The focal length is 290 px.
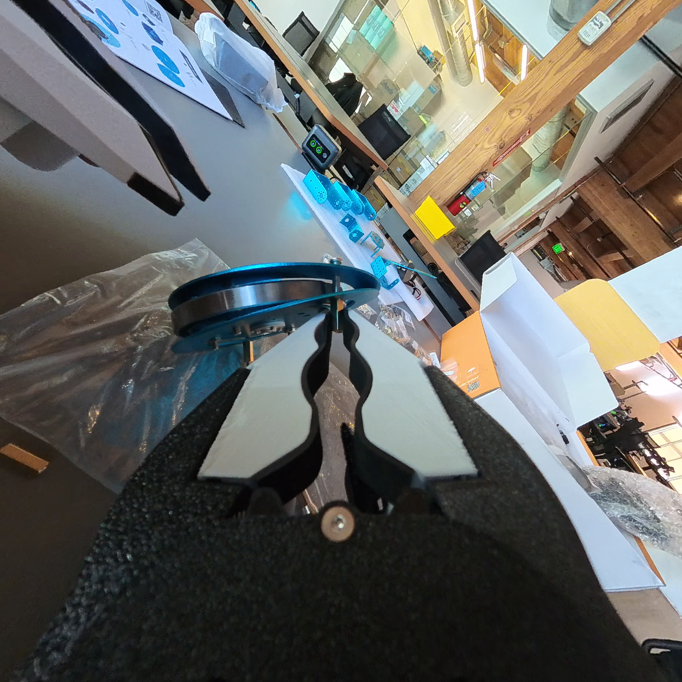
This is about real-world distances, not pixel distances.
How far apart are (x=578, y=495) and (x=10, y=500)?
482 mm

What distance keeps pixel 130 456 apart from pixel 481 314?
1.921ft

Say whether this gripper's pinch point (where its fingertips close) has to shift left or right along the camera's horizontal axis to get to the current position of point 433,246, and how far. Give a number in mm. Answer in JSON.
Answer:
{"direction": "right", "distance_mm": 413}

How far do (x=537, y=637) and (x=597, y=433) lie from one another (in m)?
5.24

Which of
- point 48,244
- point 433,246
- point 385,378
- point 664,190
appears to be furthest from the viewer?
point 664,190

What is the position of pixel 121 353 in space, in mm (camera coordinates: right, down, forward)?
(-120, 7, 156)

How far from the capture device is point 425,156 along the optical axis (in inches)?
155.36

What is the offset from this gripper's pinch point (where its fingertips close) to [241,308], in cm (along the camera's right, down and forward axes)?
(-3.9, 0.2, -3.9)

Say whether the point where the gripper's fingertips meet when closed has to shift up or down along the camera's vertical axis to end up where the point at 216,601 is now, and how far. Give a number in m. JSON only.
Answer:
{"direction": "down", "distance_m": 0.054}

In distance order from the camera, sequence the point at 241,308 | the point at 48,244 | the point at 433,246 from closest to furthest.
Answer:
the point at 241,308 < the point at 48,244 < the point at 433,246

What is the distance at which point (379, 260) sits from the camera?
1.656 ft

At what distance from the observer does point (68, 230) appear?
175 mm

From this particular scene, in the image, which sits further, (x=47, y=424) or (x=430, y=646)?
(x=47, y=424)

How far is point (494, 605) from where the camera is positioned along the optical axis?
0.04 metres

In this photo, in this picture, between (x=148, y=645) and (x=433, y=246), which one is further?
(x=433, y=246)

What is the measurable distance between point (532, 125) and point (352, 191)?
2400 mm

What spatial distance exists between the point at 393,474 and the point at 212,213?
0.30 m

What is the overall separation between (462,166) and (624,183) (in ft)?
15.46

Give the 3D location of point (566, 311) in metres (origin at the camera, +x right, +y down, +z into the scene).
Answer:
(0.887, -0.117, 1.125)

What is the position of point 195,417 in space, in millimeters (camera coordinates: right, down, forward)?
(-39, 21, 77)

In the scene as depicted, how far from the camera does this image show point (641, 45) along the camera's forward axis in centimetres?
272.4

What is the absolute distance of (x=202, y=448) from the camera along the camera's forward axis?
0.227 ft

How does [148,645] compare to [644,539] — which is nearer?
[148,645]

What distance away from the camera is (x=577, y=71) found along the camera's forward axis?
189.5 cm

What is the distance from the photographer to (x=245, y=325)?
0.13 metres

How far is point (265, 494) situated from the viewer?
5.9 centimetres

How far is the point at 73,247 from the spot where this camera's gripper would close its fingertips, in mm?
165
